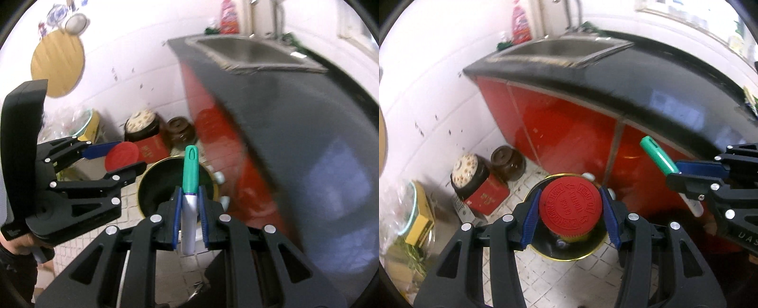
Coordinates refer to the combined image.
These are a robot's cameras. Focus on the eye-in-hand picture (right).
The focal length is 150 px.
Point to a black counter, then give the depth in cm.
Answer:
(651, 78), 20.0 cm

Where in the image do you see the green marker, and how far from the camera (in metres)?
(658, 155), 0.098 metres

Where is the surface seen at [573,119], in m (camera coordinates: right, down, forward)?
(0.010, -0.077, 0.322)

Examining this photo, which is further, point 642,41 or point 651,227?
point 642,41

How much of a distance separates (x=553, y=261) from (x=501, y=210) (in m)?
0.446

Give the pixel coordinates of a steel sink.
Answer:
(564,50)

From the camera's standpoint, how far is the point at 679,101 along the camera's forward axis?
0.520ft

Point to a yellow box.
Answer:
[420,220]

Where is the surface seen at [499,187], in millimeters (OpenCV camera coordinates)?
(-394, 184, 753)

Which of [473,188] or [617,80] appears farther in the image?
[473,188]

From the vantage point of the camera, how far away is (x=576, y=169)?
1.692ft

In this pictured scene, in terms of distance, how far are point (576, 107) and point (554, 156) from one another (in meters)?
0.307

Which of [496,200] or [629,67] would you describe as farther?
[496,200]

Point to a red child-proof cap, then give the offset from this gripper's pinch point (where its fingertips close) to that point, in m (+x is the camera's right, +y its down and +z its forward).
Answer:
(570, 208), offset (0.001, 0.004, -0.029)

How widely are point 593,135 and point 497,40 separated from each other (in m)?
0.749

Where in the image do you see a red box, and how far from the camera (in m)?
(485, 196), 0.691 m

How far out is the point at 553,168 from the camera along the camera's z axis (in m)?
0.680

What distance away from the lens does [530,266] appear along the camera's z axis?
58.3 cm

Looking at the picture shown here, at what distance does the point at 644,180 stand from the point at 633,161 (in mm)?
62

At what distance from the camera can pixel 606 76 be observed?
20.4 cm

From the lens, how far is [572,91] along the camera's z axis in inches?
8.49

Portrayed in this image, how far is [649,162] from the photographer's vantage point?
25.6 centimetres

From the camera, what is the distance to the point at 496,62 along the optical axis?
36.7 centimetres
